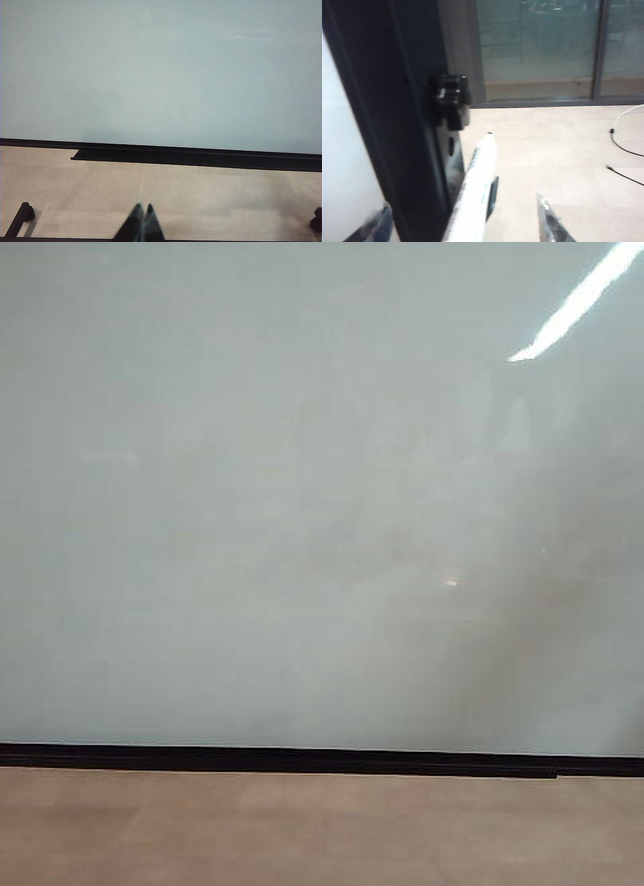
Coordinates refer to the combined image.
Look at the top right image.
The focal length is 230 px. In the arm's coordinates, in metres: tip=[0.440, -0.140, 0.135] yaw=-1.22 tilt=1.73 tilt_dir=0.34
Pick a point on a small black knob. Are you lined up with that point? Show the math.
Small black knob: at (449, 98)
Going straight down, the gripper lands at: (464, 212)
Error right in the image ≈ -0.001 m
Error up in the image ≈ 0.007 m
Image right, in the arm's axes = (cos(yaw), sin(yaw)) = (cos(-1.22), sin(-1.22)) = (0.344, -0.939)
Image up, in the arm's axes = (-sin(yaw), cos(yaw)) = (0.939, 0.344)
Move = error right × image right + error up × image up = -0.001 × (0.344, -0.939) + 0.007 × (0.939, 0.344) = (0.006, 0.003) m
Goal = tip + move = (0.440, -0.140) + (0.006, 0.003) = (0.446, -0.137) m
Distance to move = √(0.006² + 0.003²) = 0.007 m
Lined up (within 0.02 m)? 0.007 < 0.02, so yes
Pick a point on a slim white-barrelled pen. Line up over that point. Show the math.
Slim white-barrelled pen: at (476, 192)
Going straight down, the gripper lands at: (464, 212)
Error right in the image ≈ 0.005 m
Error up in the image ≈ 0.013 m
Image right, in the arm's axes = (cos(yaw), sin(yaw)) = (cos(-1.22), sin(-1.22)) = (0.344, -0.939)
Image up, in the arm's axes = (-sin(yaw), cos(yaw)) = (0.939, 0.344)
Move = error right × image right + error up × image up = 0.005 × (0.344, -0.939) + 0.013 × (0.939, 0.344) = (0.014, 0.000) m
Goal = tip + move = (0.440, -0.140) + (0.014, 0.000) = (0.454, -0.140) m
Distance to move = √(0.014² + 0.000²) = 0.014 m
Lined up before moving (within 0.02 m)? 0.014 < 0.02, so yes
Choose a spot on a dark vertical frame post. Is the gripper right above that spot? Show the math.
Dark vertical frame post: at (397, 126)
Going straight down, the gripper lands at: (464, 212)
Error right in the image ≈ -0.019 m
Error up in the image ≈ 0.000 m
Image right, in the arm's axes = (cos(yaw), sin(yaw)) = (cos(-1.22), sin(-1.22)) = (0.344, -0.939)
Image up, in the arm's axes = (-sin(yaw), cos(yaw)) = (0.939, 0.344)
Move = error right × image right + error up × image up = -0.019 × (0.344, -0.939) + 0.000 × (0.939, 0.344) = (-0.007, 0.018) m
Goal = tip + move = (0.440, -0.140) + (-0.007, 0.018) = (0.433, -0.122) m
Distance to move = √((-0.007)² + 0.018²) = 0.019 m
Lined up (within 0.02 m)? 0.019 < 0.02, so yes
